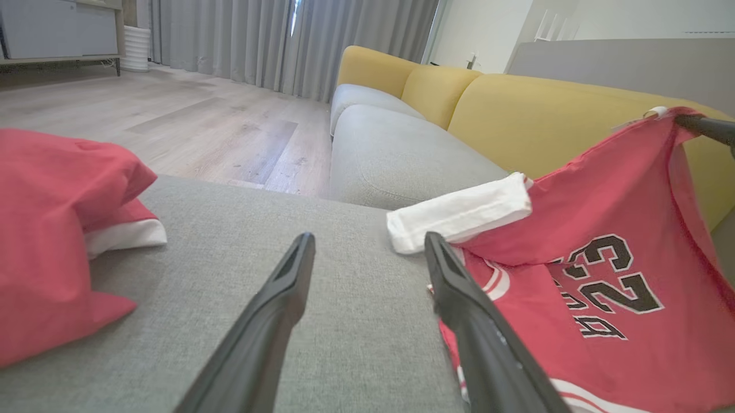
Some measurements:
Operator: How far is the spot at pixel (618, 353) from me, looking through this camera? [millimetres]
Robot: 229 millimetres
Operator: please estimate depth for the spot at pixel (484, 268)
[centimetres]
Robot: 28.3 centimetres
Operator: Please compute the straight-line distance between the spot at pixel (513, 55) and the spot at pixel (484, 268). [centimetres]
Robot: 181.3 centimetres
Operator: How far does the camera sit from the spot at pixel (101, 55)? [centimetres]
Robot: 189.1 centimetres
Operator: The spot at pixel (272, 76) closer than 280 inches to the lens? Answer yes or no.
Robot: yes
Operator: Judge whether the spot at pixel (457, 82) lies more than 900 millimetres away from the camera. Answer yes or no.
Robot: yes
